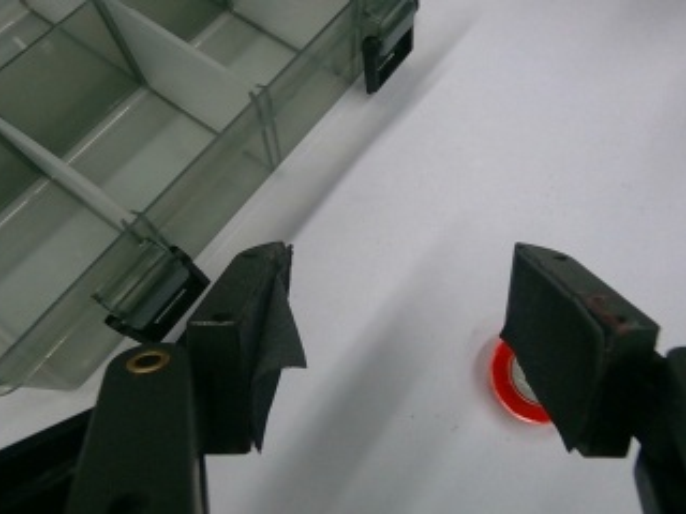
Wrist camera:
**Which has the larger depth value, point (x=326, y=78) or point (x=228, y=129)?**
point (x=326, y=78)

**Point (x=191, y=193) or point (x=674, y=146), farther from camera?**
point (x=674, y=146)

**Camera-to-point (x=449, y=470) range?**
approx. 13.6 centimetres

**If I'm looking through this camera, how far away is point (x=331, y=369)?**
approx. 14.5 centimetres

